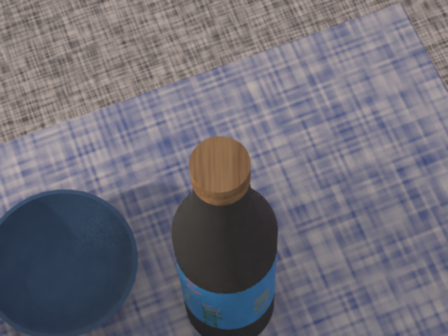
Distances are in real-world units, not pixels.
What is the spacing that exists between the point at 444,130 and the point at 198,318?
232mm

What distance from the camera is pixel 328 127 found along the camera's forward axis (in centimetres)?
80.6

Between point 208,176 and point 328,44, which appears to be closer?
point 208,176

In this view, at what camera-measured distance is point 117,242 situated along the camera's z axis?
758mm

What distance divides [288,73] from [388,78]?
2.88 inches

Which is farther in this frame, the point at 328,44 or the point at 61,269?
the point at 328,44

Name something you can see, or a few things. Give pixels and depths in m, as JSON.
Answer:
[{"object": "bowl", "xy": [64, 263], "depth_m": 0.766}]

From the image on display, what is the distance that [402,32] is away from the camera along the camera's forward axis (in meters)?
0.835

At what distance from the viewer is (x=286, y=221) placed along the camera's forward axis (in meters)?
0.778

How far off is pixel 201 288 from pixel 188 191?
159 millimetres

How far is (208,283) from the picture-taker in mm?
625

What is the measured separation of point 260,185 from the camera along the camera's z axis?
789mm

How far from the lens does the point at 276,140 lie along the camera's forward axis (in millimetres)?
803

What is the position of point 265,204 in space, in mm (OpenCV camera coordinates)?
(23, 20, 622)

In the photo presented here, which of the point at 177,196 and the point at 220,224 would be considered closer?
the point at 220,224

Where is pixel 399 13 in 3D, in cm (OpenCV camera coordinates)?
(13.2, -11.6, 84.2)

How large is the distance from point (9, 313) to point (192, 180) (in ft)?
0.786

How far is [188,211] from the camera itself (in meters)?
0.600
